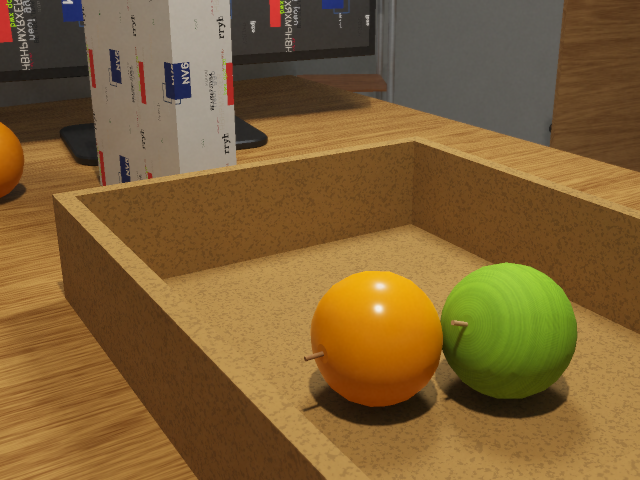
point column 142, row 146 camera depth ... 72.1 cm.
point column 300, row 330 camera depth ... 51.5 cm.
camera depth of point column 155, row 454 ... 40.0 cm.
